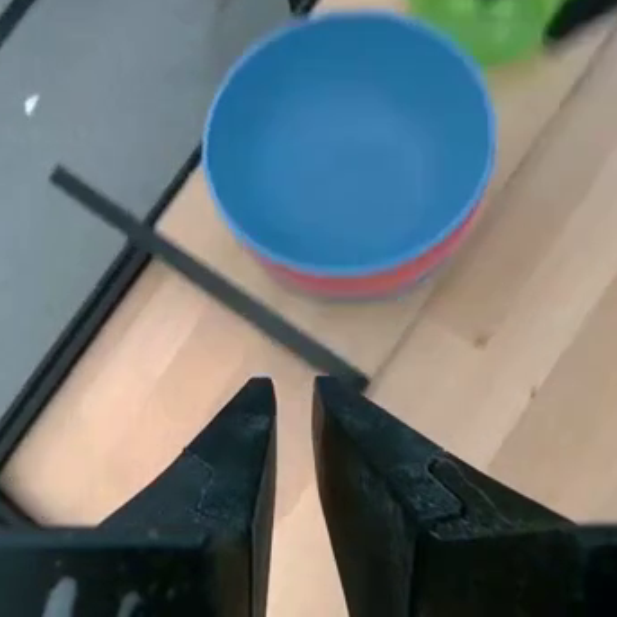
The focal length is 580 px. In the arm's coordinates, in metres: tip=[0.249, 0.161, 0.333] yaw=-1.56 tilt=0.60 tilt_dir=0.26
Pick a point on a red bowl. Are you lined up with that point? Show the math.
Red bowl: pixel (380, 285)
Where the gripper would land, going straight down: (339, 427)
Gap right in the image: about 0.026 m
Gap up in the image: about 0.070 m
Image right, in the arm's axes = (cos(yaw), sin(yaw)) = (cos(-1.56), sin(-1.56)) = (0.011, -1.000)
Image up, in the arm's axes = (-sin(yaw), cos(yaw)) = (1.000, 0.011)
Move = gap right * image right + gap up * image up = 0.026 * (0.011, -1.000) + 0.070 * (1.000, 0.011) = (0.070, -0.025) m
Target = tip + move = (0.249, 0.161) + (0.070, -0.025) = (0.319, 0.136) m
Distance to move = sqrt(0.070^2 + (-0.025)^2) = 0.074 m
Lined up (within 0.02 m)? 0.074 >= 0.02, so no
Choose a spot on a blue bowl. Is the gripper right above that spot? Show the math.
Blue bowl: pixel (348, 134)
Where the gripper would land, going straight down: (339, 427)
Gap right in the image: about 0.013 m
Gap up in the image: about 0.177 m
Image right, in the arm's axes = (cos(yaw), sin(yaw)) = (cos(-1.56), sin(-1.56)) = (0.011, -1.000)
Image up, in the arm's axes = (-sin(yaw), cos(yaw)) = (1.000, 0.011)
Move = gap right * image right + gap up * image up = 0.013 * (0.011, -1.000) + 0.177 * (1.000, 0.011) = (0.177, -0.011) m
Target = tip + move = (0.249, 0.161) + (0.177, -0.011) = (0.426, 0.150) m
Distance to move = sqrt(0.177^2 + (-0.011)^2) = 0.177 m
Lined up (within 0.02 m)? 0.177 >= 0.02, so no
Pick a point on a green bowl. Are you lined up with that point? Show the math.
Green bowl: pixel (497, 24)
Where the gripper would land, going straight down: (339, 427)
Gap right in the image: about 0.126 m
Gap up in the image: about 0.289 m
Image right, in the arm's axes = (cos(yaw), sin(yaw)) = (cos(-1.56), sin(-1.56)) = (0.011, -1.000)
Image up, in the arm's axes = (-sin(yaw), cos(yaw)) = (1.000, 0.011)
Move = gap right * image right + gap up * image up = 0.126 * (0.011, -1.000) + 0.289 * (1.000, 0.011) = (0.290, -0.123) m
Target = tip + move = (0.249, 0.161) + (0.290, -0.123) = (0.539, 0.038) m
Distance to move = sqrt(0.290^2 + (-0.123)^2) = 0.315 m
Lined up (within 0.02 m)? 0.315 >= 0.02, so no
